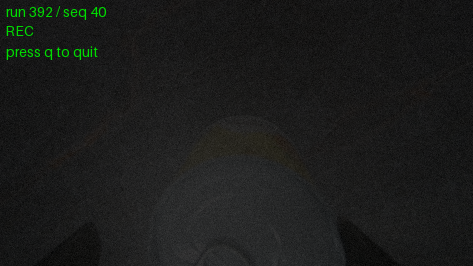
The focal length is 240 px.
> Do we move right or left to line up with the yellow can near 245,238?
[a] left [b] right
b
